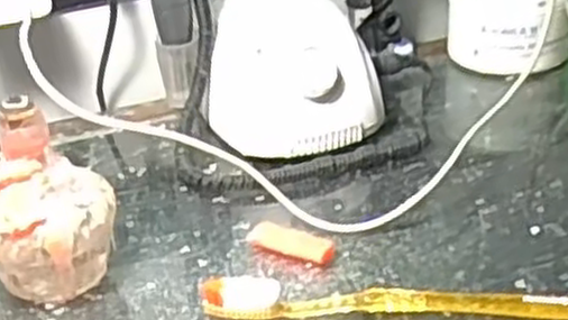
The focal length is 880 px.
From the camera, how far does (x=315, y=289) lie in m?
0.459

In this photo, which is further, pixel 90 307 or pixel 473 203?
pixel 473 203

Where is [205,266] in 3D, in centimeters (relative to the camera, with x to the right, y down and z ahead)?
(-4.3, 5.9, 48.0)

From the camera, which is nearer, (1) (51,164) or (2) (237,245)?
(1) (51,164)

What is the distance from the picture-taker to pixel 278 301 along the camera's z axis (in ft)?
1.424

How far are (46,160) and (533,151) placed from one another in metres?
0.311

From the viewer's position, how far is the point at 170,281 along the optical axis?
46.9cm

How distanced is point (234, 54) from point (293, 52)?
4.0 cm

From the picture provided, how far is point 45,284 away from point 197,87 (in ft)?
0.641

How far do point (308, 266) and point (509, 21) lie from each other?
28.4 cm

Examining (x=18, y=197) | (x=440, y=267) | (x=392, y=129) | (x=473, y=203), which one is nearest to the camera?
(x=18, y=197)

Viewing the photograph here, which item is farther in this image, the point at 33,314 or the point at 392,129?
the point at 392,129

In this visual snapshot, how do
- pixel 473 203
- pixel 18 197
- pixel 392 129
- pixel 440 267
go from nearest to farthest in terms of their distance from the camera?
1. pixel 18 197
2. pixel 440 267
3. pixel 473 203
4. pixel 392 129

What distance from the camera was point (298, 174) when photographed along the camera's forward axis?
553 millimetres

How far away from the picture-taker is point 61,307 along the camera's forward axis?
1.478 feet

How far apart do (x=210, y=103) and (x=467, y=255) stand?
0.209m

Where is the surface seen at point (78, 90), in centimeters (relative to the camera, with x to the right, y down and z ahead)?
(-15.5, -5.3, 65.6)

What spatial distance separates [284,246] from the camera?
482 mm

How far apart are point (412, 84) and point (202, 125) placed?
0.562 ft

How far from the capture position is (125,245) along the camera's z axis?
49.7 centimetres

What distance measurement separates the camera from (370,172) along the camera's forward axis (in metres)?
0.559

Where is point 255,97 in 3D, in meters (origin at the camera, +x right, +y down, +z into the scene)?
(-0.019, -0.041, 0.572)

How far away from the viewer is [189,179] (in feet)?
1.821
